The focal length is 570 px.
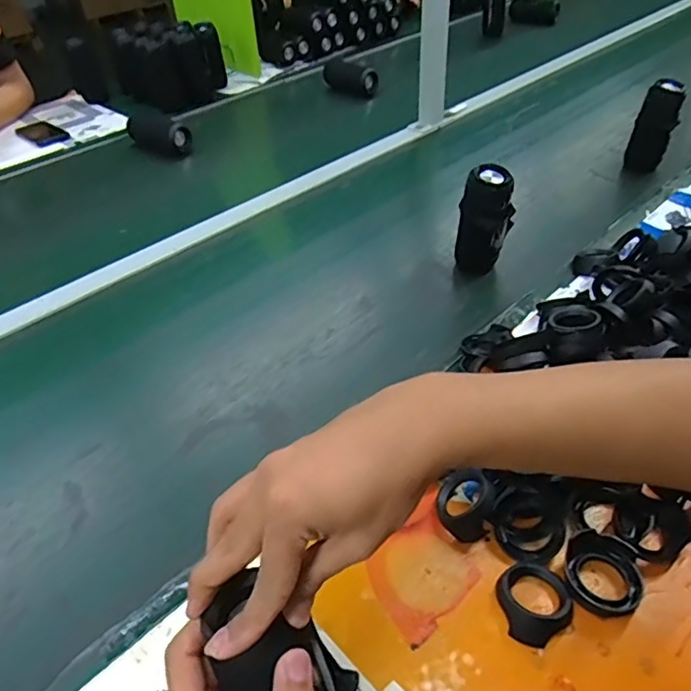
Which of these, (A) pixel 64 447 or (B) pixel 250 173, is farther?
(B) pixel 250 173

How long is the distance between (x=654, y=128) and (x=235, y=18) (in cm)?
113.1

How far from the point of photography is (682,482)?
356 mm

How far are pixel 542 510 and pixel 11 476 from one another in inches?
22.32

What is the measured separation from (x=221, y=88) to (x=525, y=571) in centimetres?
154.0

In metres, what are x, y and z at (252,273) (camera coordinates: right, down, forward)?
(-0.152, -0.117, 0.929)

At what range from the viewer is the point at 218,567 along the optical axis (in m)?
0.338

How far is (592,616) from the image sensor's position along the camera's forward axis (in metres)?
0.476

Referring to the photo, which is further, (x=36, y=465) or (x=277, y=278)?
(x=277, y=278)

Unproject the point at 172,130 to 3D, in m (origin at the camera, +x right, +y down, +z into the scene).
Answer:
(-0.385, -0.477, 1.267)

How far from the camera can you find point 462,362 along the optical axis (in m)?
0.674

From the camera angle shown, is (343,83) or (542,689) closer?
(542,689)

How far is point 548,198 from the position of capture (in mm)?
1136

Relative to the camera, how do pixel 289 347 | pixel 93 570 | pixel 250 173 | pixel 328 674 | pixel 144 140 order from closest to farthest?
pixel 328 674 → pixel 93 570 → pixel 289 347 → pixel 144 140 → pixel 250 173

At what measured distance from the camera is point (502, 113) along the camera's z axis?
4.285 feet

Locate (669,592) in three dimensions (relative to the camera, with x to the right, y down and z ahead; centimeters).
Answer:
(27.9, 21.3, 49.1)

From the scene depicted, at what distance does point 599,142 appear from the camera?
3.910 feet

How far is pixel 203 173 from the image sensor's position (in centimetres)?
141.1

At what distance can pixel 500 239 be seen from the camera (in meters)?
0.829

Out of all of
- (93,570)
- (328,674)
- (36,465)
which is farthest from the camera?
(36,465)

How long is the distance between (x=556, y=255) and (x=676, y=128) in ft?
1.007

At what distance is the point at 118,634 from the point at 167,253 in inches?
25.22

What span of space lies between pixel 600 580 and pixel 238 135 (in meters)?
1.332
